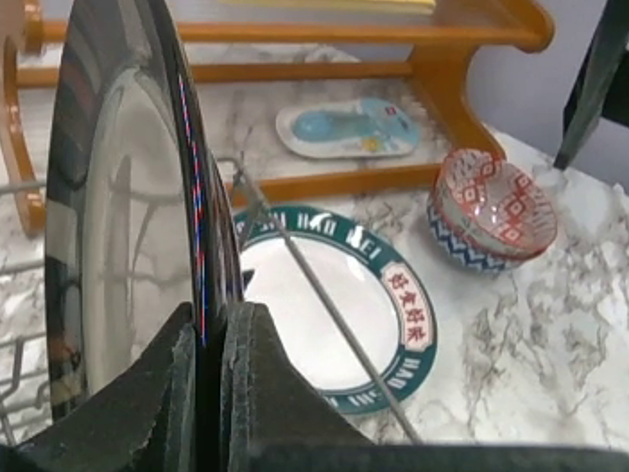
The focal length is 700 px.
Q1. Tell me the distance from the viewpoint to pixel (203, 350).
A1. roughly 11.5 cm

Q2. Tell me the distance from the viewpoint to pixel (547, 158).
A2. roughly 85.9 cm

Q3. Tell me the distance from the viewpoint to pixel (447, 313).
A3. roughly 62.6 cm

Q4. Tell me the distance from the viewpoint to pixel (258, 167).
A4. roughly 66.9 cm

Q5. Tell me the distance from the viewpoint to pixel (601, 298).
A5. roughly 71.0 cm

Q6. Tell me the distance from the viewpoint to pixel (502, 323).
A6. roughly 64.2 cm

